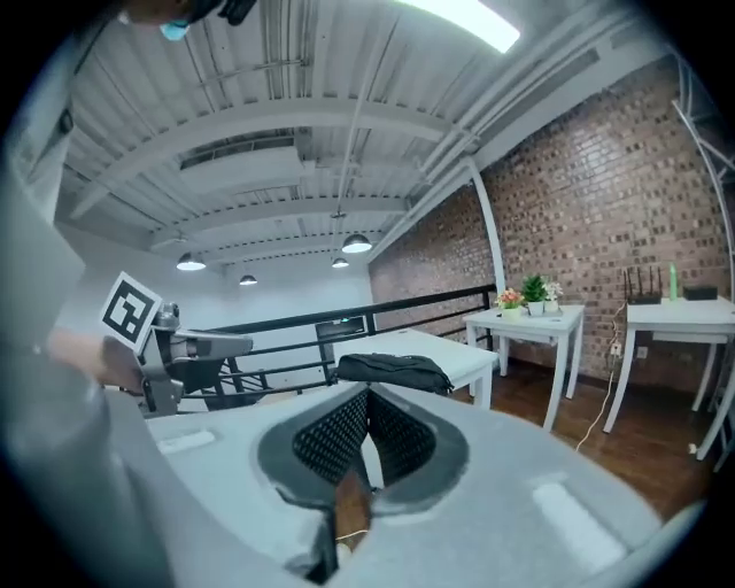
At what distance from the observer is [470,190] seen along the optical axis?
1.895 metres

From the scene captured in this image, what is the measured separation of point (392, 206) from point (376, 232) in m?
1.855

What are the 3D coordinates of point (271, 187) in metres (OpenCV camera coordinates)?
(-1.276, -1.388, 1.862)

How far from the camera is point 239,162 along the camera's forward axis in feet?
4.212

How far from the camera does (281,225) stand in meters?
3.604

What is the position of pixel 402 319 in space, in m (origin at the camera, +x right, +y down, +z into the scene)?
(0.866, 0.673, 4.535)

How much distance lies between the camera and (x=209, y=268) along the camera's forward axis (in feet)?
14.702

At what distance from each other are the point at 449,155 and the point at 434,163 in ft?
1.203

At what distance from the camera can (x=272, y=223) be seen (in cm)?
340.2

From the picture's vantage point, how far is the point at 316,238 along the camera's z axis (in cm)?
462.9

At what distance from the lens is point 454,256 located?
8.029ft

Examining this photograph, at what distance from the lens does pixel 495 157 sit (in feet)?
4.559

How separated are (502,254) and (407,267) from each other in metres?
2.342

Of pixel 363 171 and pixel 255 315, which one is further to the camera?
pixel 255 315

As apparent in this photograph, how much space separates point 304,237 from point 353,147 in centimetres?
317.0

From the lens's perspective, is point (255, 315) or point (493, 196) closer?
point (493, 196)

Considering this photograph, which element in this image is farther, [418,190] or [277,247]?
[277,247]
